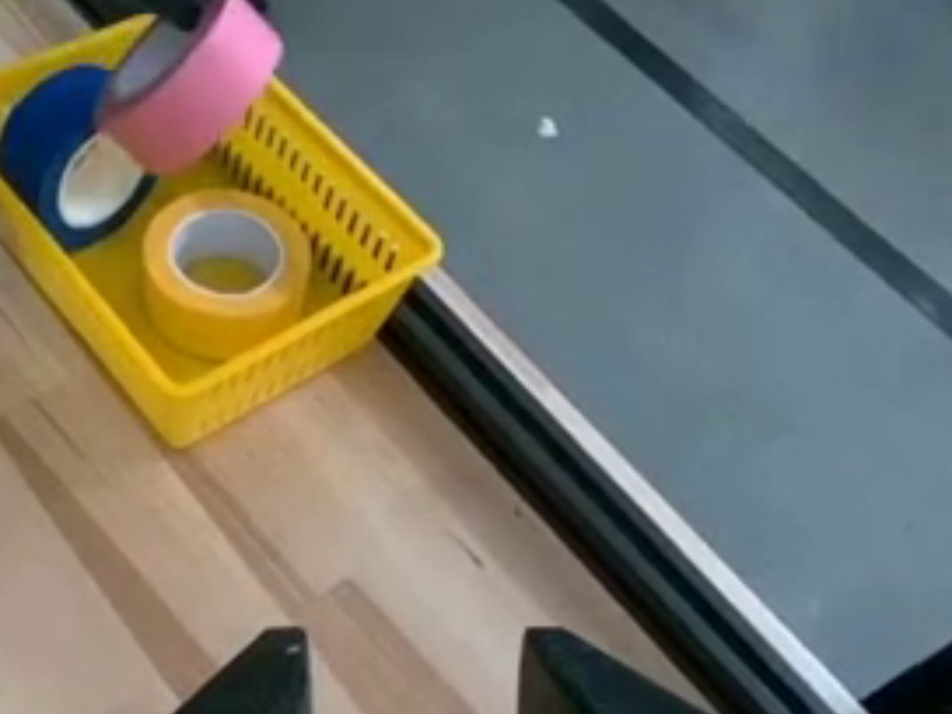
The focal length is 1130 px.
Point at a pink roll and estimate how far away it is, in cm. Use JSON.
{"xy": [187, 78], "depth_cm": 33.8}
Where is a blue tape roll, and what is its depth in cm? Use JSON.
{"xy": [71, 173], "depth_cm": 39.7}
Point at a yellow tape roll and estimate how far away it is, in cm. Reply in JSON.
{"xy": [225, 246], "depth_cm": 41.8}
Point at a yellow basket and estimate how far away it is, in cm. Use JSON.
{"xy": [281, 159], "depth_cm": 42.3}
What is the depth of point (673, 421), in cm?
155.5
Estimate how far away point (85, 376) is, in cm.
40.3
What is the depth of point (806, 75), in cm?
200.9
